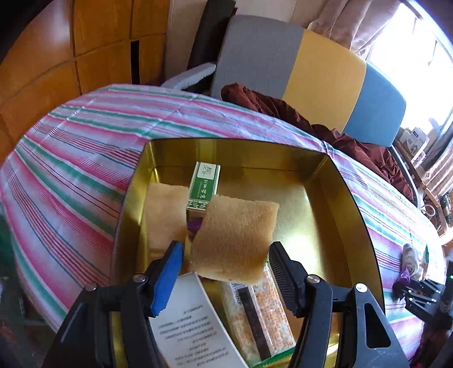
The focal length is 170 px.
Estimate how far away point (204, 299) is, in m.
0.105
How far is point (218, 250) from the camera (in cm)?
11.3
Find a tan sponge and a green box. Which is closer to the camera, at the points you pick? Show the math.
Tan sponge: pixel (235, 238), depth ≈ 11.5 cm
Green box: pixel (204, 187), depth ≈ 19.5 cm
Depths: 11.5 < 19.5
Closer: tan sponge
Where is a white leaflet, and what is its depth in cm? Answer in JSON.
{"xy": [192, 320], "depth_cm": 9.5}
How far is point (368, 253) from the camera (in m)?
0.158
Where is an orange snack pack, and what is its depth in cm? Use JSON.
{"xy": [260, 311], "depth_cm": 12.9}
